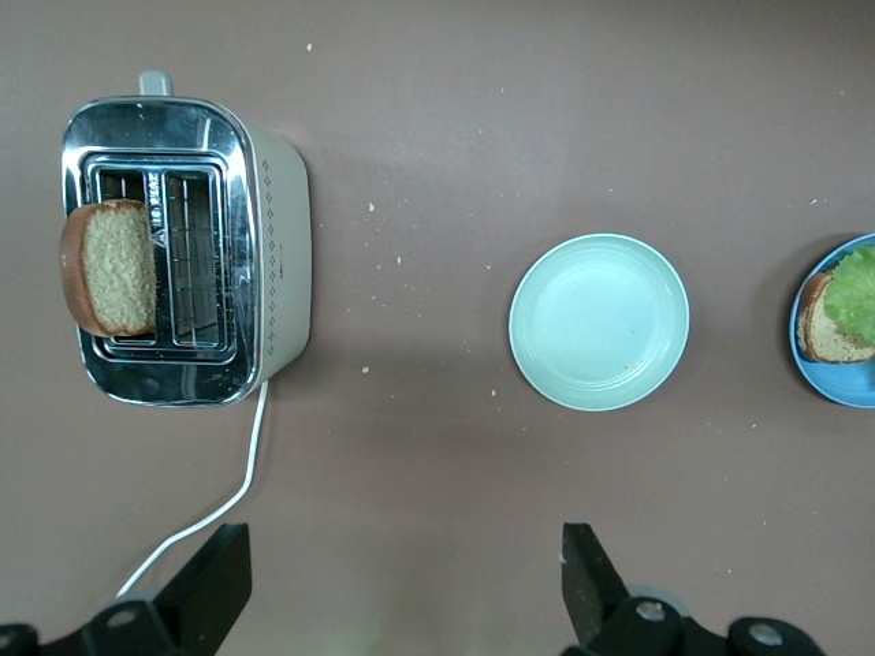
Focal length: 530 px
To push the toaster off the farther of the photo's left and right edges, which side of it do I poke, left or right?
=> left
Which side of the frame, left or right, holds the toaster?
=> left
